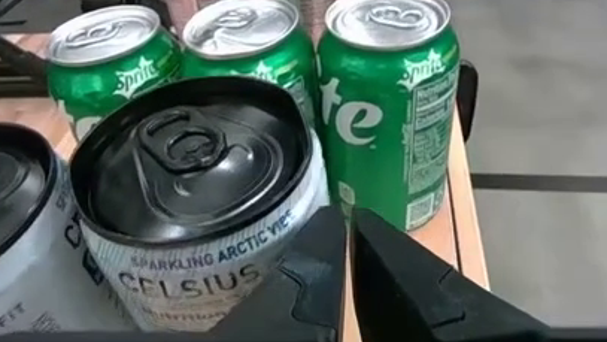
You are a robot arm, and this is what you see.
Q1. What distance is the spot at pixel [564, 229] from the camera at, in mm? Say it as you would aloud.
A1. One thousand four hundred thirteen millimetres.

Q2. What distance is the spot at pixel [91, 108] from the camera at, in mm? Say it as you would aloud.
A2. Two hundred seventeen millimetres.

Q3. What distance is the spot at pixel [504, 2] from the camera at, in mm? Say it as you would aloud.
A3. Two thousand four hundred eighteen millimetres.

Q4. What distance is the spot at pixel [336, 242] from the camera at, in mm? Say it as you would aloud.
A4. Eighty-five millimetres.

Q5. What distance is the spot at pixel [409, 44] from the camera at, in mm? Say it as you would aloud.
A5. Two hundred one millimetres.

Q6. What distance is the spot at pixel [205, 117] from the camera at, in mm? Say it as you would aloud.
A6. One hundred nineteen millimetres.

